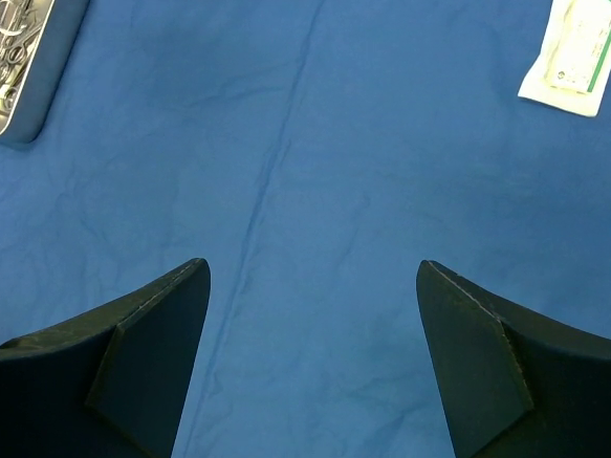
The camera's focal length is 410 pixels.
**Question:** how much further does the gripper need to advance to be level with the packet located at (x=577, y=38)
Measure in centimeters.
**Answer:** 23.7 cm

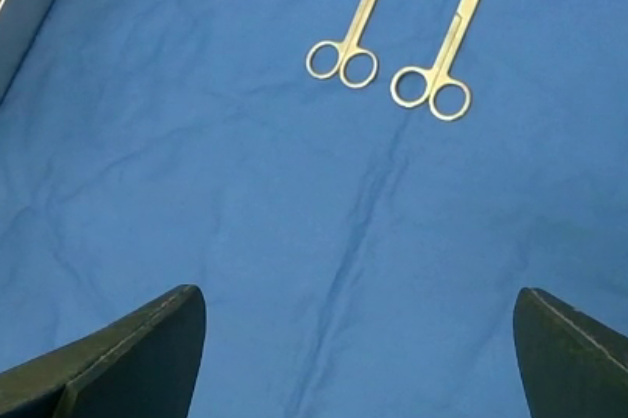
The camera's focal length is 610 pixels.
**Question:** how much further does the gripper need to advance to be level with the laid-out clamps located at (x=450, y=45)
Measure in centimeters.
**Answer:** 26.1 cm

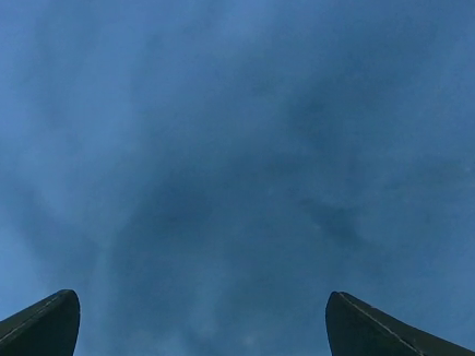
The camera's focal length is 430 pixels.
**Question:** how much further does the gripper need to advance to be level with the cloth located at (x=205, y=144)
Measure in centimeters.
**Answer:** 5.4 cm

